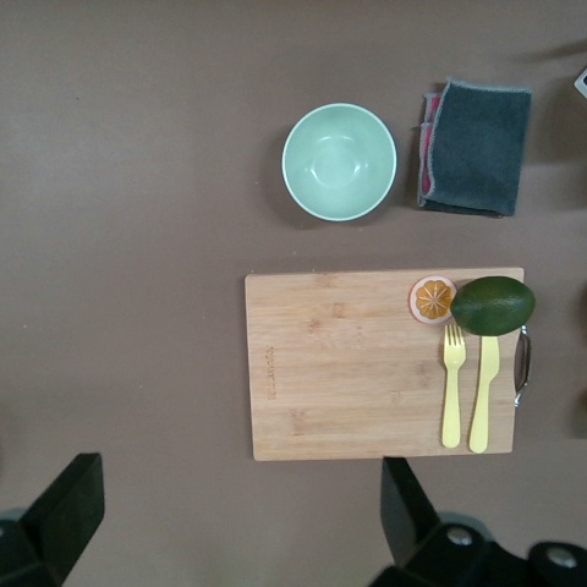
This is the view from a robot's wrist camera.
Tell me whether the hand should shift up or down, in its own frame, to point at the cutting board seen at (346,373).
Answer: Down
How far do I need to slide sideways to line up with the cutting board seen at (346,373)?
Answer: Right 9.9 cm
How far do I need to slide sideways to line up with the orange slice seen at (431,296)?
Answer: Right 19.4 cm
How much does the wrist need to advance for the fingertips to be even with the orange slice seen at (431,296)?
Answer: 39.5 cm
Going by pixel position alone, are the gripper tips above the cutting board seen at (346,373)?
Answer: No
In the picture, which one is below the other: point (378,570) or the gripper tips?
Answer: Point (378,570)
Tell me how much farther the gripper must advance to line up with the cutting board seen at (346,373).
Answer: 40.9 cm
